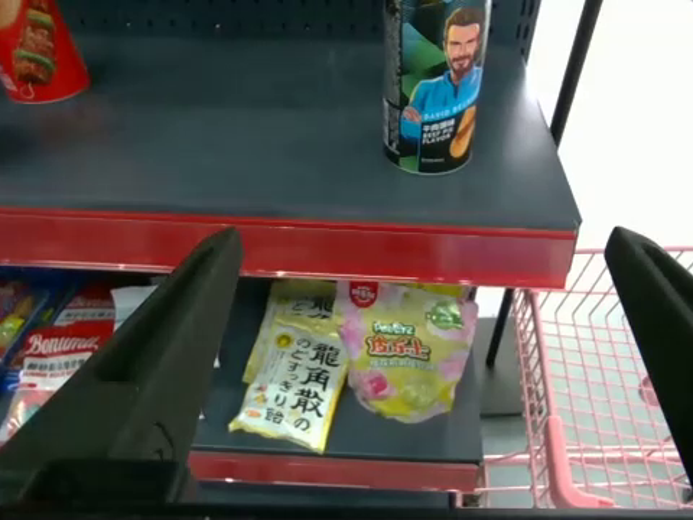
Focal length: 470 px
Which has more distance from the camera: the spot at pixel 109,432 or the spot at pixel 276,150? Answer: spot at pixel 276,150
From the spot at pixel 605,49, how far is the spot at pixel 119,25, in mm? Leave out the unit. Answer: 2965
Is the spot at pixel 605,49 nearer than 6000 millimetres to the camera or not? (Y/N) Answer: Y.
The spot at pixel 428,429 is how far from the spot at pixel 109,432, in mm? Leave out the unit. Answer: 616
